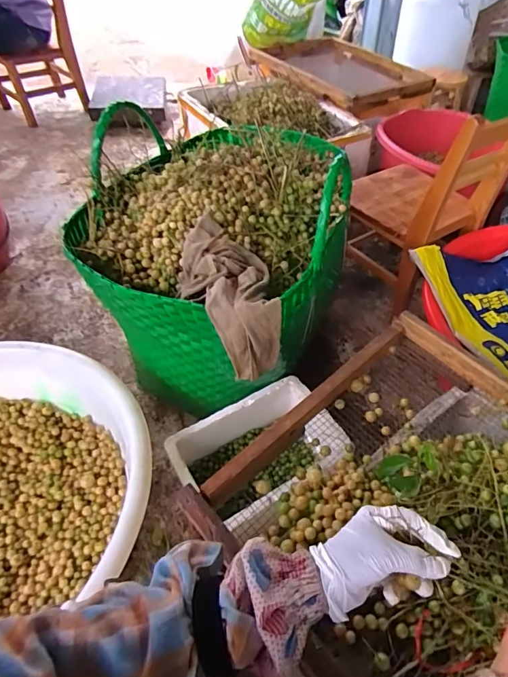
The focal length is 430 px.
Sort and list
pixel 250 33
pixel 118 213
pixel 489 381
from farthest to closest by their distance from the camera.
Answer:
1. pixel 250 33
2. pixel 118 213
3. pixel 489 381

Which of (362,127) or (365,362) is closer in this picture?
(365,362)

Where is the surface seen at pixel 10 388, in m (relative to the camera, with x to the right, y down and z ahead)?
(-0.458, 0.097, 0.896)

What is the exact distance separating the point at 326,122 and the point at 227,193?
2.296 ft

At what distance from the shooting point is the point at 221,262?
725 millimetres

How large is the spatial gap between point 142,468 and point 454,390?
51.5cm

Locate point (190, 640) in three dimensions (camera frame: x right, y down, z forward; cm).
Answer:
(-4.4, 22.3, 32.3)

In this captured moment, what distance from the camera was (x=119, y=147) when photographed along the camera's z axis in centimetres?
190.3

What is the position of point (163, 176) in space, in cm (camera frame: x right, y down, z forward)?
(-17.1, -32.1, 88.8)

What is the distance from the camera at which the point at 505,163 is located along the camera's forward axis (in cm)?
91.4

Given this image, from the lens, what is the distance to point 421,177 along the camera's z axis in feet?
3.80

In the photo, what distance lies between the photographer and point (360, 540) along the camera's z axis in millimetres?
368

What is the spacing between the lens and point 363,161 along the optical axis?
4.420 feet

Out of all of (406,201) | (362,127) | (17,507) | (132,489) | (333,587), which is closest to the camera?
(333,587)

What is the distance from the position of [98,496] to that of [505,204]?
1.31 metres

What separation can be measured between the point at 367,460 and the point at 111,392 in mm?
490

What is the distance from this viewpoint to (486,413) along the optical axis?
24.35 inches

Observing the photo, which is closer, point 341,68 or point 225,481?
point 225,481

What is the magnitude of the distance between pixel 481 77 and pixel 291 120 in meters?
1.11

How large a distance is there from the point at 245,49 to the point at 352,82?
0.43 meters

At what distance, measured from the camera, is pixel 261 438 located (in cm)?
56.0

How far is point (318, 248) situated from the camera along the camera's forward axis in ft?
2.29

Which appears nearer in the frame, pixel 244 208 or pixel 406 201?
pixel 244 208
